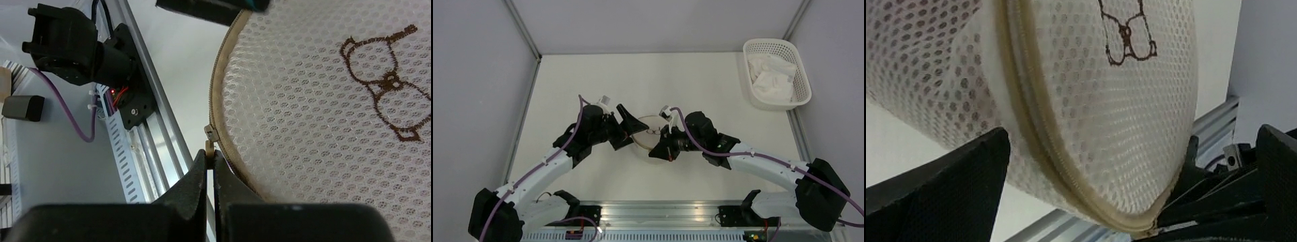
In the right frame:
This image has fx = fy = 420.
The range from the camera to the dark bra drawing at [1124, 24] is 19 cm.
